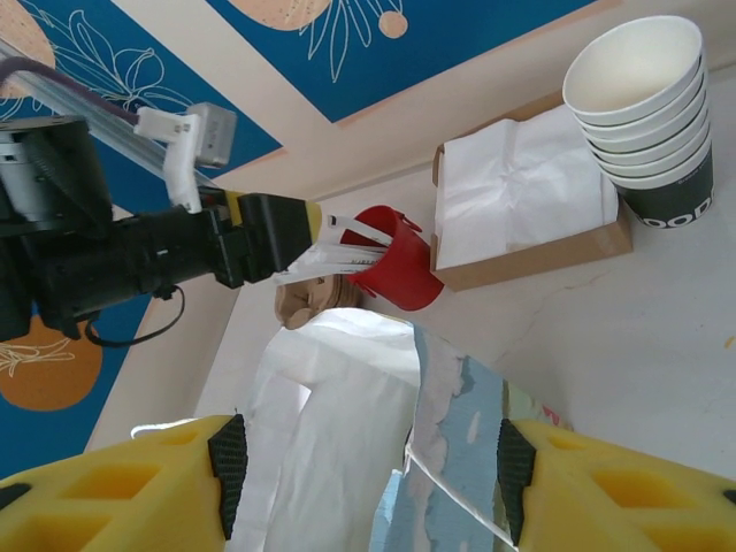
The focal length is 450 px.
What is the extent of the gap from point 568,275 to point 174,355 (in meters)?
0.749

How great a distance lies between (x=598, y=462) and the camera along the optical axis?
0.072 meters

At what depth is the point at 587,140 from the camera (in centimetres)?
37.2

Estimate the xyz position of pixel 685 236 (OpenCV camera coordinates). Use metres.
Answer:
(0.304, -0.038, 0.425)

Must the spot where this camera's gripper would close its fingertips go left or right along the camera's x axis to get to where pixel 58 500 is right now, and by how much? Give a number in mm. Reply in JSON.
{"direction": "left", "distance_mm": 43}

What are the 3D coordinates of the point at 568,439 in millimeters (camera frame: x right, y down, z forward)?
(36, 29, 80)

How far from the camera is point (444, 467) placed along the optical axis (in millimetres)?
246

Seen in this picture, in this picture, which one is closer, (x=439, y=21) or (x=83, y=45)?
(x=439, y=21)

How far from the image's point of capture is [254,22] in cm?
57.9

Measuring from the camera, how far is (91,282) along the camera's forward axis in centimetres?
28.5

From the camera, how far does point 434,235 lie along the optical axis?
0.576m

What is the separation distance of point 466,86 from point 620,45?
0.881 feet

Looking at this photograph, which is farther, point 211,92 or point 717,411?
point 211,92

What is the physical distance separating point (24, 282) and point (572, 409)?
44.4 cm

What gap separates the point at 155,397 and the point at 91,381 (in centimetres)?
12.2

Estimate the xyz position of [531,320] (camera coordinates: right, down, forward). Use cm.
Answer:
(18.0, 4.8, 48.8)

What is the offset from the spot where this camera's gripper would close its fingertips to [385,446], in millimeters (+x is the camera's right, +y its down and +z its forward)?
(14, 96, 248)

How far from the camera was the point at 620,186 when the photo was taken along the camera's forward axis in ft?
1.300

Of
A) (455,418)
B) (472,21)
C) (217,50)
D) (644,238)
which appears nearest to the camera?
(455,418)

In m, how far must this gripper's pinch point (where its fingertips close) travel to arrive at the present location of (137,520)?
0.048

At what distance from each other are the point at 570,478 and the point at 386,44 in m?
0.594

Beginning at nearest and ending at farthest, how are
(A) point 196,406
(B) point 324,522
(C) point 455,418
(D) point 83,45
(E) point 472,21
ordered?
(C) point 455,418, (B) point 324,522, (E) point 472,21, (D) point 83,45, (A) point 196,406

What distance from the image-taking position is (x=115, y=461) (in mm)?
72

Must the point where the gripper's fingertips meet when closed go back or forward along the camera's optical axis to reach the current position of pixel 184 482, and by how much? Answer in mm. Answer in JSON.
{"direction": "back", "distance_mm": 27}

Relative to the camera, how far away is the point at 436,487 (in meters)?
0.226

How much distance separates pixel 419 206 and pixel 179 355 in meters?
0.574
